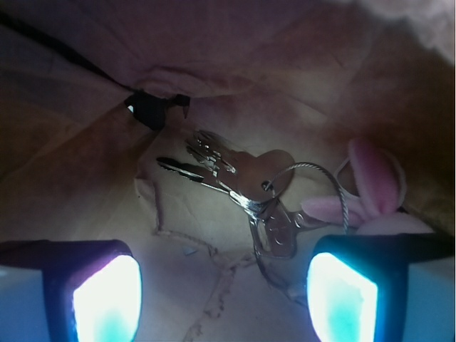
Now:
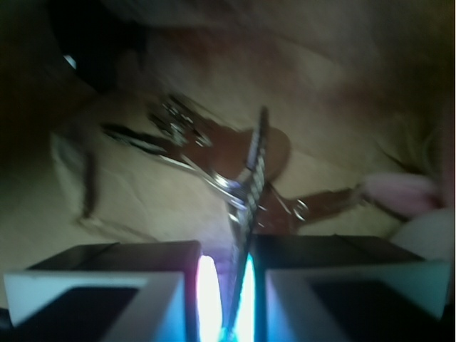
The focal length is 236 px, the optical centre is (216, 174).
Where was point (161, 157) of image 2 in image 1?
[204, 183]
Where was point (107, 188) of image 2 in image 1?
[169, 206]
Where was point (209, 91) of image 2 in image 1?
[236, 131]
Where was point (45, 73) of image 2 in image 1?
[113, 121]
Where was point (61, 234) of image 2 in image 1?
[142, 239]
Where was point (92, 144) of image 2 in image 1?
[154, 174]
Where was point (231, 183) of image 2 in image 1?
[254, 202]
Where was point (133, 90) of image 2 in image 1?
[179, 130]
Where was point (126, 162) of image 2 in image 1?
[180, 187]
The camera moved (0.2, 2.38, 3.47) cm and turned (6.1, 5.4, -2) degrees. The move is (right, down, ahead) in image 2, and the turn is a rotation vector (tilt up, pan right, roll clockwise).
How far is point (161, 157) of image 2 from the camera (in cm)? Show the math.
Same point in image 1: (204, 183)
Lens distortion: small
Without the rotation = (204, 183) rotated by (-6.1, -5.4, 2) degrees = (181, 208)
Disparity in y = 208 - 157 = 51 px
Pixels from centre = 208 - 174 = 34 px
Depth = (focal length * move down - pixels from centre * move ahead) / disparity = (236 * 2.38 - 34 * 3.47) / 51 = (561.68 - 117.98) / 51 = 443.7 / 51 = 8.7 cm
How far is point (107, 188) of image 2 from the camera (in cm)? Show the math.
Same point in image 1: (169, 206)
Lens distortion: small
Without the rotation = (169, 206) rotated by (-6.1, -5.4, 2) degrees = (143, 231)
Disparity in y = 231 - 188 = 43 px
Pixels from centre = 231 - 174 = 57 px
Depth = (focal length * move down - pixels from centre * move ahead) / disparity = (236 * 2.38 - 57 * 3.47) / 43 = (561.68 - 197.79) / 43 = 363.89 / 43 = 8.5 cm
